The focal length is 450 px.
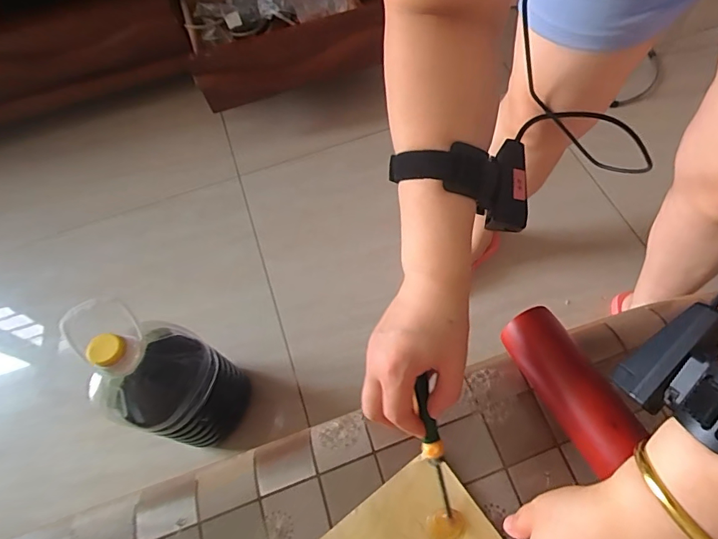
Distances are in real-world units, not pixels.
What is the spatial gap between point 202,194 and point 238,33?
394 mm

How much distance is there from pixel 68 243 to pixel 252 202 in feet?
1.301

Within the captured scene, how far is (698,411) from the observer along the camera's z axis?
7.95 inches

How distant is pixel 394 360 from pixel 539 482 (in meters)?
0.175

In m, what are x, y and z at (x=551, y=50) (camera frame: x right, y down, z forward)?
(0.213, -0.242, 0.480)

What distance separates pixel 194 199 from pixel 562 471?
106.2 centimetres

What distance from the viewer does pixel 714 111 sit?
1.492 feet

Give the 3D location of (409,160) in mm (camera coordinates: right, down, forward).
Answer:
(38, -81, 333)

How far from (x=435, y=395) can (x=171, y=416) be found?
0.469 metres

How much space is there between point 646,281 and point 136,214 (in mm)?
1091

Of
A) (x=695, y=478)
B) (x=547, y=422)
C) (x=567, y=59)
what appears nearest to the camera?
(x=695, y=478)

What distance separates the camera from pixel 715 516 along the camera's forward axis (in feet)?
0.631

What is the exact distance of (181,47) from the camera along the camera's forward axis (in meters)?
1.414

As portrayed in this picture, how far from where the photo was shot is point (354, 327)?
0.932 m

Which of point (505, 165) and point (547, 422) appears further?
point (547, 422)

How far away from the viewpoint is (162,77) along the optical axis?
135.4 cm

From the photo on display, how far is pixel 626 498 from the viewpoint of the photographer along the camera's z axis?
223mm

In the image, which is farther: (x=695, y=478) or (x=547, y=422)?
(x=547, y=422)

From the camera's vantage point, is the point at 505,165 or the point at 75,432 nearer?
the point at 505,165

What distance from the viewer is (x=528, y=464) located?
36.9 centimetres

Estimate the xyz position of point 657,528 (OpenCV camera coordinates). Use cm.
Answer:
(14.6, 12.7, 20.7)

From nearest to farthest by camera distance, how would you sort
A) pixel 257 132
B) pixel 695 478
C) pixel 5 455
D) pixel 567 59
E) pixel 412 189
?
pixel 695 478, pixel 412 189, pixel 567 59, pixel 5 455, pixel 257 132

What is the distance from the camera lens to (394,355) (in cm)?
31.4
